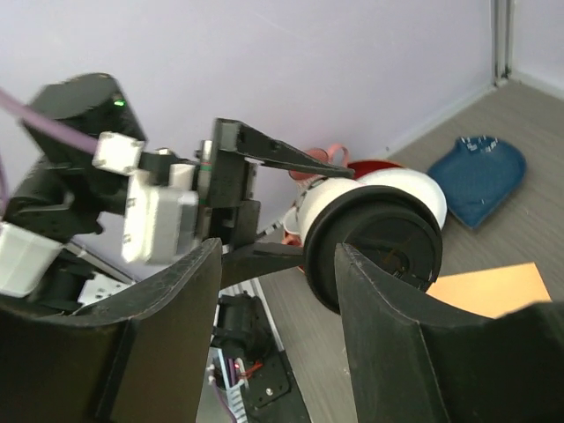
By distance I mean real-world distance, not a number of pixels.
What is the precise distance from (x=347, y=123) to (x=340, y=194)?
23.51 inches

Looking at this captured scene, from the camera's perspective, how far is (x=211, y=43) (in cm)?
58.4

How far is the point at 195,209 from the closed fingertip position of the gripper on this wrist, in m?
0.07

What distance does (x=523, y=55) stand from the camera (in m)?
0.74

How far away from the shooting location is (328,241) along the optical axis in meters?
0.20

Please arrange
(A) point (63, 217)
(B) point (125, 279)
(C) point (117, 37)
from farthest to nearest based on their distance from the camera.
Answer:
1. (B) point (125, 279)
2. (C) point (117, 37)
3. (A) point (63, 217)

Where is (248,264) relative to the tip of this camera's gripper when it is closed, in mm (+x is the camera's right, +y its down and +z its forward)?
(-23, 22, 109)

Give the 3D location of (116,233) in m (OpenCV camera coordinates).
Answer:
(-0.358, 0.047, 0.737)

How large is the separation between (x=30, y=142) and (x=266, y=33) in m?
0.45

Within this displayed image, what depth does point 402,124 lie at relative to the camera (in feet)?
2.71

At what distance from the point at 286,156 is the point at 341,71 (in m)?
0.50

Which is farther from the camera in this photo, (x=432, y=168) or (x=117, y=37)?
(x=432, y=168)

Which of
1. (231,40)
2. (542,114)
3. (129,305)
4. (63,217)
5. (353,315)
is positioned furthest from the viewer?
(542,114)

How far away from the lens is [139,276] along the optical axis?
2.718ft

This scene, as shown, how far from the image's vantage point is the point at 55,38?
51.2cm

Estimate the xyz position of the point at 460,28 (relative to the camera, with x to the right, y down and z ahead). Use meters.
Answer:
(0.370, -0.381, 0.713)

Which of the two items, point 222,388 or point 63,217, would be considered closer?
point 63,217

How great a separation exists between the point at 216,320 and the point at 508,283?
1.331ft

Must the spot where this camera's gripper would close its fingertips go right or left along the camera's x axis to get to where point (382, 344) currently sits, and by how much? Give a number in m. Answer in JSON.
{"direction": "right", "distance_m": 0.026}

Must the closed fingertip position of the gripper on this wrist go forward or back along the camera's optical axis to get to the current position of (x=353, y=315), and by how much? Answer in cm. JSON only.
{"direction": "back", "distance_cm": 3.7}

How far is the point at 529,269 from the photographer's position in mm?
415

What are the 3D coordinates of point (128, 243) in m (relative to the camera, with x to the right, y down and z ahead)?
(-0.082, 0.017, 0.181)

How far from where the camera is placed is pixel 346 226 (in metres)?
0.20

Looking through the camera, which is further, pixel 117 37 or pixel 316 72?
pixel 316 72

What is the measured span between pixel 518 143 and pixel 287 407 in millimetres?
635

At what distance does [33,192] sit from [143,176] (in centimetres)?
16.6

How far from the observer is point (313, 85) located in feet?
2.27
